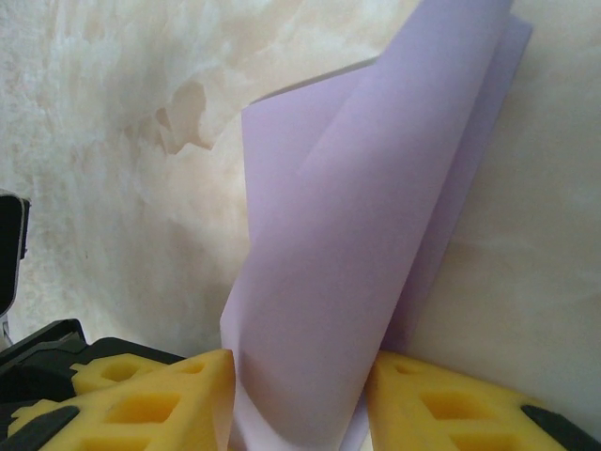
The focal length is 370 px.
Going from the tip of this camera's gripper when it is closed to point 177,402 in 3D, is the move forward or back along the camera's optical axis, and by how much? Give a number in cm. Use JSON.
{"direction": "back", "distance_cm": 2.4}

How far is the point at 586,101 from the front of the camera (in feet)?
0.199

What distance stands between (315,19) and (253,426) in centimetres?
11.2

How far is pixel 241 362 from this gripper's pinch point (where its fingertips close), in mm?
17

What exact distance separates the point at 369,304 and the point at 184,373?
0.138 ft

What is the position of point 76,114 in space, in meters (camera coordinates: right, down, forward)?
(-0.146, -0.075, 0.238)

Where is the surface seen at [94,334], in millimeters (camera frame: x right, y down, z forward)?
(-146, 74, 260)

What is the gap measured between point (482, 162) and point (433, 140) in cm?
1.1

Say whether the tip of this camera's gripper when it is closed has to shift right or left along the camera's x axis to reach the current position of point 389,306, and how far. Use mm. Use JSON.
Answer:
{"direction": "right", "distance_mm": 19}

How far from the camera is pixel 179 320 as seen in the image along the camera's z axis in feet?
0.549

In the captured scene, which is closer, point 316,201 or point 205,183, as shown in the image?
point 316,201

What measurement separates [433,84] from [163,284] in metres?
0.148

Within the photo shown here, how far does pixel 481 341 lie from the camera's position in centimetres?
7.6

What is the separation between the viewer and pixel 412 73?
72 millimetres

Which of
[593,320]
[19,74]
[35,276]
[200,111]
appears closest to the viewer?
[593,320]

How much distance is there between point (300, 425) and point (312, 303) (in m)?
0.033

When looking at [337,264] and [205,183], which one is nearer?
[337,264]

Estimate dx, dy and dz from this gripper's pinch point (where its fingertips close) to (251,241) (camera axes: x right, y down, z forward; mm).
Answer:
(-17, -31, 32)

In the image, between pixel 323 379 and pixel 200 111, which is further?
pixel 200 111

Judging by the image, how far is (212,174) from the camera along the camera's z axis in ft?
0.452

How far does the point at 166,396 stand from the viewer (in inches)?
2.77

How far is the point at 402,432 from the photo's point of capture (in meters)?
0.067

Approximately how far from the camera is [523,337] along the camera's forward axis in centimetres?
7.1

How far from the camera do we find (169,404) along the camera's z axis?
71 mm

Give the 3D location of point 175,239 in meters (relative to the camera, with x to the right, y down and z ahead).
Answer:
(-0.055, 0.004, 0.162)

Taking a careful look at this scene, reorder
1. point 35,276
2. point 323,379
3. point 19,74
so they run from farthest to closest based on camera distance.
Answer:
1. point 35,276
2. point 19,74
3. point 323,379
